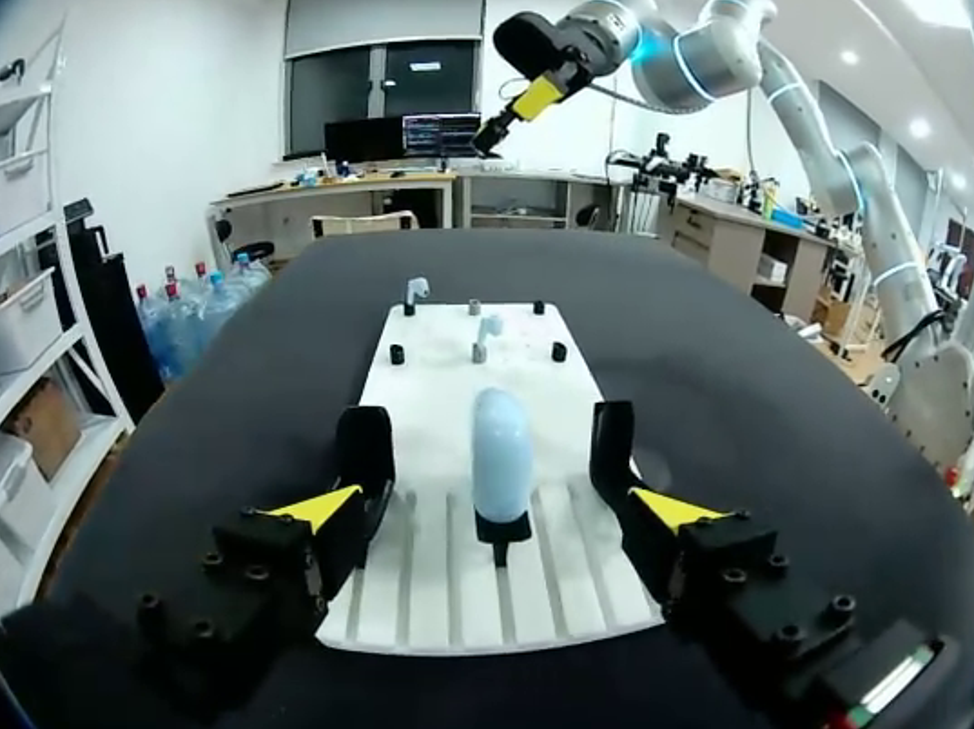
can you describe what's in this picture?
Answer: a gripper's view over a dark table holding a white grooved board with small pegs and pale blue pieces on it, with a silver robot arm, desks, monitors and shelves around the room.
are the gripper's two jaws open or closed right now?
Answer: they're open, with a wide gap between them.
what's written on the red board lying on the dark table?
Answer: the board on the table is white, not red, and there's no writing visible on it.
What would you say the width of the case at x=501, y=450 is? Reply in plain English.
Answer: 0.9 in, roughly.
